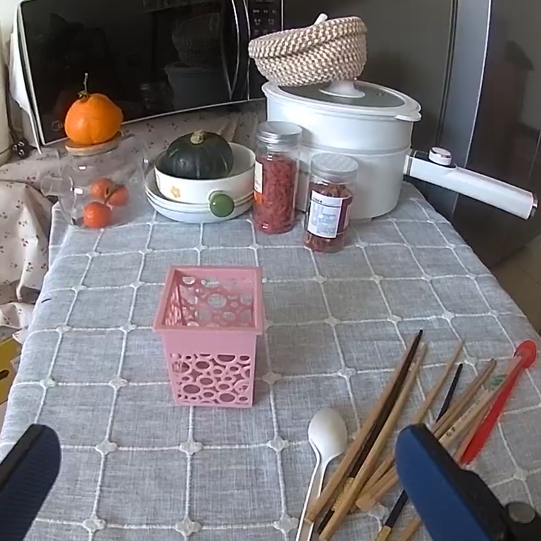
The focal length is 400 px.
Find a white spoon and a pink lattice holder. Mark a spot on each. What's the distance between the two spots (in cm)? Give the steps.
White spoon: at (328, 436), depth ≈ 30.3 cm
Pink lattice holder: at (198, 356), depth ≈ 29.9 cm
Offset across the image ≈ 12.2 cm
Depth offset = 30.3 − 29.9 = 0.4 cm
Distance = √(offset across the image² + depth offset²) = √(12.2² + 0.4²) = 12.2 cm
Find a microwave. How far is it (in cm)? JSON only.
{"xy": [158, 42], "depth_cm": 52.0}
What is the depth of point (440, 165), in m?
0.482
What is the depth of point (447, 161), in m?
0.478
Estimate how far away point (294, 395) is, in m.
0.351
